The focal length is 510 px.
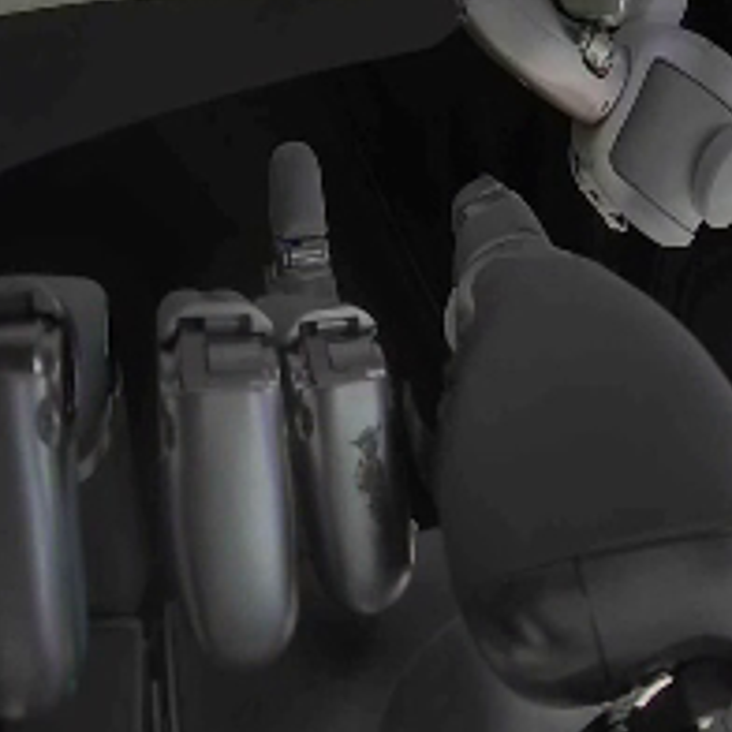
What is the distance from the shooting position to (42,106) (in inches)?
9.69

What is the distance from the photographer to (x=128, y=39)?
0.811ft

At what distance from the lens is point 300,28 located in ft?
1.276

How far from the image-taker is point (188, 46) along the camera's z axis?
11.79 inches

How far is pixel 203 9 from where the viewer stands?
0.269 m

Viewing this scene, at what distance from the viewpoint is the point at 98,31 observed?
0.735 ft

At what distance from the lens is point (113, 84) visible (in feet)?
0.919

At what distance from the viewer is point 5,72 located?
0.198 metres
